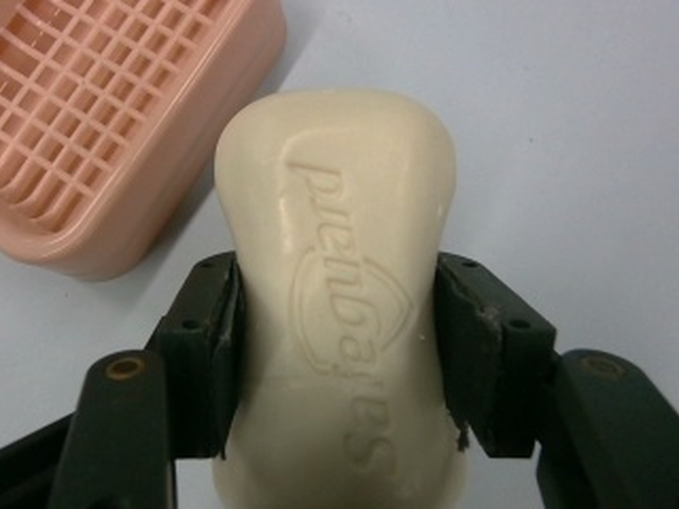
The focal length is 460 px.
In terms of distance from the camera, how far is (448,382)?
8.6cm

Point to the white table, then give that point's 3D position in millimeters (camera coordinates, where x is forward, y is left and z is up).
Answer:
(590, 136), at (161, -83, 39)

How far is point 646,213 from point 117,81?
0.178 m

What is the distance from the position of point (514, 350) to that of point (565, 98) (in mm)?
125

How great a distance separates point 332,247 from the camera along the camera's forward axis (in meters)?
0.080

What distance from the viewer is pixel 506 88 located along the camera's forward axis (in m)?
0.164

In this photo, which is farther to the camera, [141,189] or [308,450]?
[141,189]

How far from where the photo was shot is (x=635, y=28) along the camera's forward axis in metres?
0.167

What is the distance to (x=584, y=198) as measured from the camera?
0.518 ft

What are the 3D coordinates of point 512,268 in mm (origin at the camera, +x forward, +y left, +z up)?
(154, -55, -4)

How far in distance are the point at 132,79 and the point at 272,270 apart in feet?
0.348

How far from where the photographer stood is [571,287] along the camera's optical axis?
15.3 cm

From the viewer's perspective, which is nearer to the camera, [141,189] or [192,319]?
[192,319]

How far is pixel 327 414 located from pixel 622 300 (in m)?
0.119

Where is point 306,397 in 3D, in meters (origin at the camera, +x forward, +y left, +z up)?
(0.077, 0.006, -0.024)

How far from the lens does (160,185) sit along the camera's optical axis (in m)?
0.138

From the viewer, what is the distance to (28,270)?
0.154 metres

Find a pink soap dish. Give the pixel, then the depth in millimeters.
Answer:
[75, 121], 147 millimeters

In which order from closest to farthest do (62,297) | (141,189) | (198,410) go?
(198,410), (141,189), (62,297)
